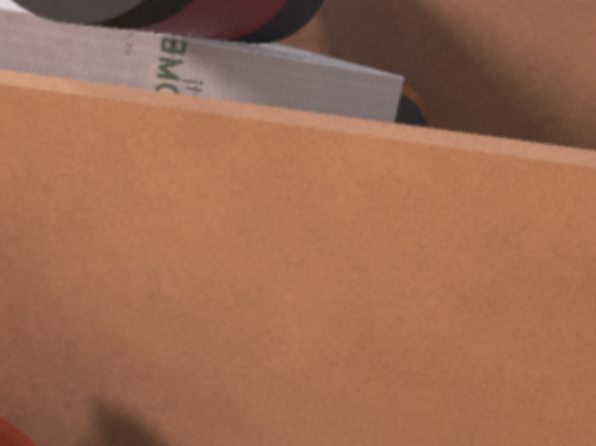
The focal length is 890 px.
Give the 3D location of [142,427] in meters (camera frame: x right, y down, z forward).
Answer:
(-0.063, 0.083, 0.353)

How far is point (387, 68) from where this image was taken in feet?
2.187

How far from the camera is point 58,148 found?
0.949 feet

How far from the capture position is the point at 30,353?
351mm

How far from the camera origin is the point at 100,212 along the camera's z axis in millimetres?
298

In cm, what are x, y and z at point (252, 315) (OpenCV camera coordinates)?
(-1.6, 3.2, 30.1)

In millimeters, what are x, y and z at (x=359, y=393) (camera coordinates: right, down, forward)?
(21, 59, 305)

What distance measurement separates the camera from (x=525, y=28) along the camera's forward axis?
620mm

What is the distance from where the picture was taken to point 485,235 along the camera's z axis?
0.841 feet

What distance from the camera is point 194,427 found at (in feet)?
1.125

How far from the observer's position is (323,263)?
0.280 metres

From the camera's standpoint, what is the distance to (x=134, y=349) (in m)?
0.330
